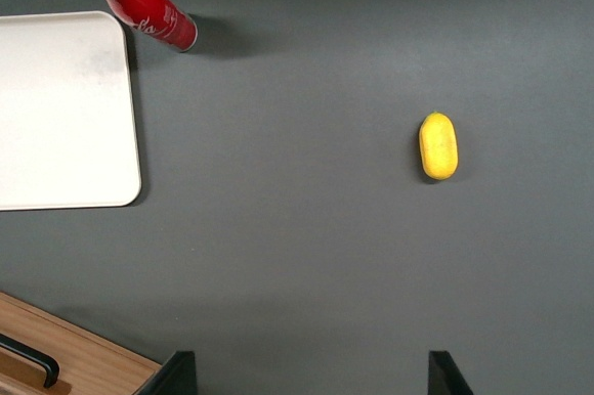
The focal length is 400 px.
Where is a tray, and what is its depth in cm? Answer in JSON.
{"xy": [64, 111], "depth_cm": 55.5}
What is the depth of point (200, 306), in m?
0.592
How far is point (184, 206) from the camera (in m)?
0.570
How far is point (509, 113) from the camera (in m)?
0.538
